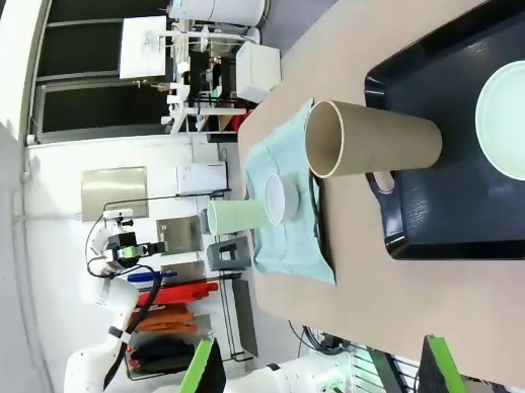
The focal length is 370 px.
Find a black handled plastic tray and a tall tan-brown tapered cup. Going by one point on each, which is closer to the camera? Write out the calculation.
Black handled plastic tray: pixel (451, 210), depth ~ 44.5 cm
Tall tan-brown tapered cup: pixel (350, 139), depth ~ 35.7 cm
Compare the depths: 35.7 < 44.5
Answer: tall tan-brown tapered cup
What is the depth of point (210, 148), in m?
4.207
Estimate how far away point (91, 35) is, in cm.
337.4
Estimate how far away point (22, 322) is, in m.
2.858
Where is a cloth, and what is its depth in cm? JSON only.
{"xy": [287, 248], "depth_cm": 87.3}
